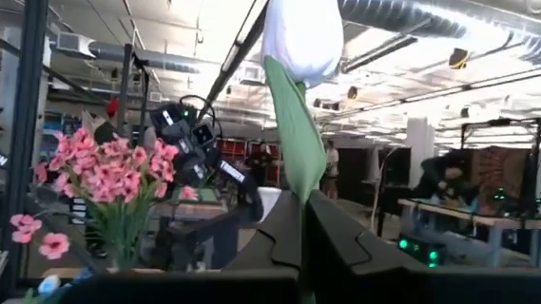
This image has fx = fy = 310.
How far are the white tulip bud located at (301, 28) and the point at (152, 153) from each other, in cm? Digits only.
49.8

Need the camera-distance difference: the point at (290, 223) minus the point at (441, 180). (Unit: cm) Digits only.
-374.4

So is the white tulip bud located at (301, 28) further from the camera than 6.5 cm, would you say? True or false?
True.

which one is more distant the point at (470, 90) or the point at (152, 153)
point at (470, 90)

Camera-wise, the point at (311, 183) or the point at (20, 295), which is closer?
point at (311, 183)

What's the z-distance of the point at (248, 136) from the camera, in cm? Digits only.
571.0

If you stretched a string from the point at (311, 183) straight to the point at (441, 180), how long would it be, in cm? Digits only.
429.1

